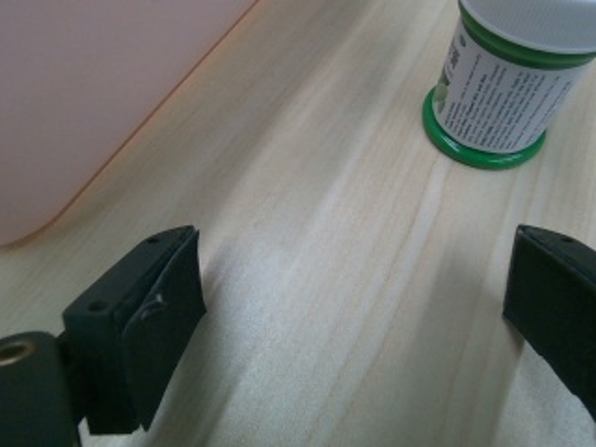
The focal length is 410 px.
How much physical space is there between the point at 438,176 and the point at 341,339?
59 millimetres

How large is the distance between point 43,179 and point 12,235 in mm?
17

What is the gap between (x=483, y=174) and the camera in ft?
0.404

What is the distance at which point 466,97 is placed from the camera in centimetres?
10.8

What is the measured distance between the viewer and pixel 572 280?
2.74 inches

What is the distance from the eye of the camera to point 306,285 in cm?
10.6

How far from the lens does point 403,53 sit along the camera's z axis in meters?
0.150

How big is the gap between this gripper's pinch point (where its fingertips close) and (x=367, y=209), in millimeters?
14

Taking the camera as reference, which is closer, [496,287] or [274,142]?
[496,287]

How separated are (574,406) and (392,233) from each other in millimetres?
59

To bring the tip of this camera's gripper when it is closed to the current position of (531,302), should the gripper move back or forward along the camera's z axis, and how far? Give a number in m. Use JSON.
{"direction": "back", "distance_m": 0.032}

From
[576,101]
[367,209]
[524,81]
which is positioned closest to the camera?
[524,81]

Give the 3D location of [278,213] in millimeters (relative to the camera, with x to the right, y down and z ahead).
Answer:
(-6, -3, 117)

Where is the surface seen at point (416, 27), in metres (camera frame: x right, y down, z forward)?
(0.047, -0.078, 0.158)

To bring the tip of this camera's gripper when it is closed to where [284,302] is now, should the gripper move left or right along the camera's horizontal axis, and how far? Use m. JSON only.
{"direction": "left", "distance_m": 0.018}

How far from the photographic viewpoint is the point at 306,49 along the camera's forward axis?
0.151 metres

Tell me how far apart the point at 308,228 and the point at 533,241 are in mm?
57

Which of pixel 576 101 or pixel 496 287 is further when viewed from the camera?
pixel 576 101

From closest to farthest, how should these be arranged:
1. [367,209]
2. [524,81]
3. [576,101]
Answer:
[524,81] → [367,209] → [576,101]

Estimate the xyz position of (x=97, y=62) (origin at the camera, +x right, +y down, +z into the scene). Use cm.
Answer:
(-5.0, -4.1, 10.4)

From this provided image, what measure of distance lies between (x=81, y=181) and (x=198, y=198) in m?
0.032

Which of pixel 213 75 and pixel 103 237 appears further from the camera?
pixel 213 75

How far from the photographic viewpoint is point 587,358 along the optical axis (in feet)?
0.222

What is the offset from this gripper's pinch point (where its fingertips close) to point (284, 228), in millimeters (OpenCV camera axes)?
(-18, -6, 2)

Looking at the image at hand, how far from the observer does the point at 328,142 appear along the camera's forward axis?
129 mm

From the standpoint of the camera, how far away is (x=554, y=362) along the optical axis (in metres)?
0.076

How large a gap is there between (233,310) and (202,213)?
31mm
